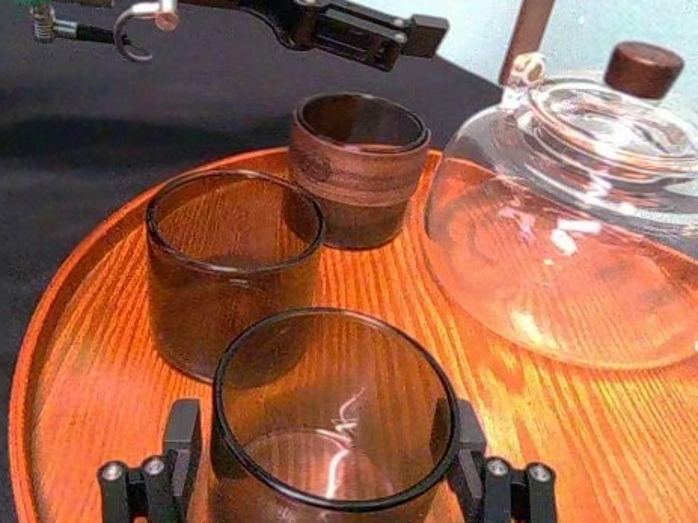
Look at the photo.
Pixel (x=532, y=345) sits 27cm from the camera.
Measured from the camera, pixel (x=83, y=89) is 43cm away.
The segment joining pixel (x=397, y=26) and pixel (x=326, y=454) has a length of 19cm.
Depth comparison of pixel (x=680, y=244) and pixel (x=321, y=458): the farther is pixel (x=680, y=244).
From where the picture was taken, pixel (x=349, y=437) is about 20cm away.
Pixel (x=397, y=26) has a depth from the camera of 27cm.
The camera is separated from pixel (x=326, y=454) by 19cm.
